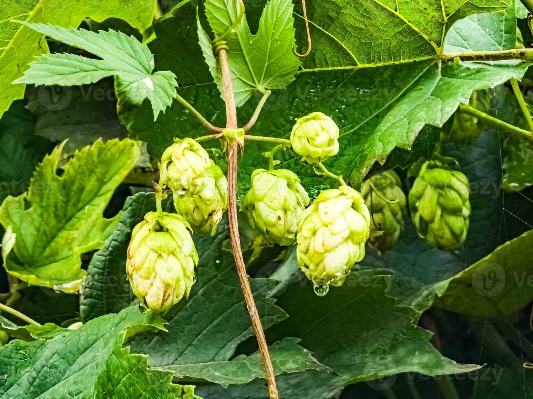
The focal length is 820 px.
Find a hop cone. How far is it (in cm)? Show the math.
Pixel: (161, 260)
Edge pixels: (160, 310), (163, 213)
Size in the image = √((163 − 160)² + (310 − 213)²) = 97 px
Real size ≈ 3.3 cm
Depth = focal length × real size / size in the image = 820 × 3.3 / 97 = 27.9 cm
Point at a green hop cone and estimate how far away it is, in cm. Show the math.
Pixel: (332, 235)
Edge pixels: (317, 286), (347, 187)
Size in the image = √((347 − 317)² + (286 − 187)²) = 103 px
Real size ≈ 3.5 cm
Depth = focal length × real size / size in the image = 820 × 3.5 / 103 = 27.9 cm
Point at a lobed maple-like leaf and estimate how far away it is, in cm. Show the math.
Pixel: (111, 64)
Edge pixels: (23, 24), (177, 84)
Size in the image = √((177 − 23)² + (84 − 24)²) = 165 px
Real size ≈ 5.6 cm
Depth = focal length × real size / size in the image = 820 × 5.6 / 165 = 27.8 cm
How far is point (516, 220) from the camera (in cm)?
39.2
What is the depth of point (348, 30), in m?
0.35
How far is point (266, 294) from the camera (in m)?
0.36
